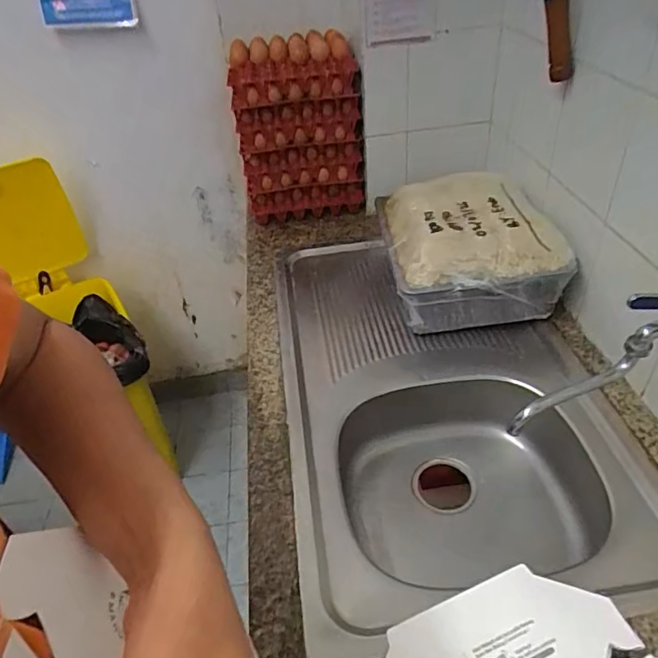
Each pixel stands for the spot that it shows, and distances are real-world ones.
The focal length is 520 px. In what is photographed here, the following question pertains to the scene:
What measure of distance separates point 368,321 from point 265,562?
1.677 feet

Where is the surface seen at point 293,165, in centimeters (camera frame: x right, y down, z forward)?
(-8.6, -39.2, 125.5)

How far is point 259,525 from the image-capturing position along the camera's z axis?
2.299 ft

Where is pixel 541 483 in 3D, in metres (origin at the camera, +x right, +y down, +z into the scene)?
(0.343, 0.249, 0.845)

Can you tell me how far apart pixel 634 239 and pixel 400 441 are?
19.35 inches

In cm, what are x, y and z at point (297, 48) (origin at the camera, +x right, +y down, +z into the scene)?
(-7.7, -67.6, 126.2)

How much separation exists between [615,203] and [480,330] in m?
0.297

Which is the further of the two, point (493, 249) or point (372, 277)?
point (372, 277)

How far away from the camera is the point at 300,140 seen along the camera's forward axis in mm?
1227

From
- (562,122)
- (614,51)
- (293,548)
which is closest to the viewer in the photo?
(293,548)

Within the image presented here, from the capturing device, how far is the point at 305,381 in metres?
0.913

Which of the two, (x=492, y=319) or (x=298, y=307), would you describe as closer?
(x=492, y=319)

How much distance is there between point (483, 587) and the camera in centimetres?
55.8

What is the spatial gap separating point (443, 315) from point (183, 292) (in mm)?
1115

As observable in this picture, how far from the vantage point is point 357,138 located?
1.216m

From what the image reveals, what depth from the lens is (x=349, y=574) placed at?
649 mm

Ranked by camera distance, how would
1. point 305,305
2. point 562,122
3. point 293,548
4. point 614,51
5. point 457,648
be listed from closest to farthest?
1. point 457,648
2. point 293,548
3. point 614,51
4. point 562,122
5. point 305,305

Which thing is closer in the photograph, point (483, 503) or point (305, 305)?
point (483, 503)

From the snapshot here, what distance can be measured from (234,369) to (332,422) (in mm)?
1137

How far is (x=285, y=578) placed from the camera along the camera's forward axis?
2.105ft

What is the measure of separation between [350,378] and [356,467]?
156 mm

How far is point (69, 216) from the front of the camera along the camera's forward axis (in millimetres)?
1489

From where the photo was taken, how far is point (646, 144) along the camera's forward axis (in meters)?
0.703
